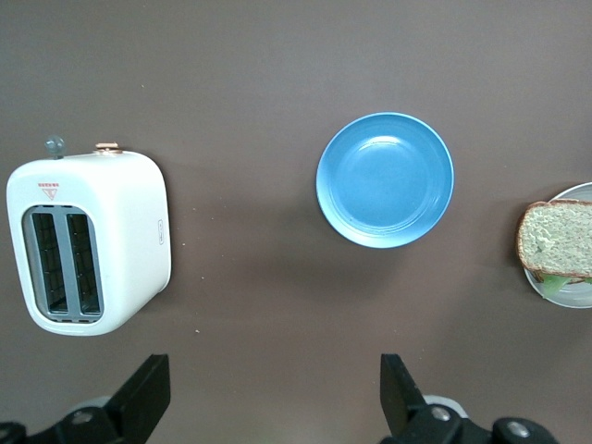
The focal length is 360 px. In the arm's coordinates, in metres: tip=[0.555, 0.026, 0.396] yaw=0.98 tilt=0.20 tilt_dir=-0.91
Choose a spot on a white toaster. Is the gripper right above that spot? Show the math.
White toaster: pixel (89, 213)
Going straight down, the gripper lands at: (308, 194)
Error right in the picture ≈ -0.245 m
Error up in the picture ≈ 0.012 m, ignoring height (the point only appears below the landing spot because of the viewpoint)
Picture right, in the arm's axes = (cos(yaw), sin(yaw)) = (cos(0.98), sin(0.98)) = (0.557, 0.830)
Picture up, in the arm's axes = (-sin(yaw), cos(yaw)) = (-0.830, 0.557)
Move = error right × picture right + error up × picture up = -0.245 × (0.557, 0.830) + 0.012 × (-0.830, 0.557) = (-0.146, -0.197) m
Target = tip + move = (0.555, 0.026) + (-0.146, -0.197) = (0.409, -0.171) m
Distance to move = √((-0.146)² + (-0.197)²) = 0.245 m
Lined up (within 0.02 m)? 0.245 ≥ 0.02, so no
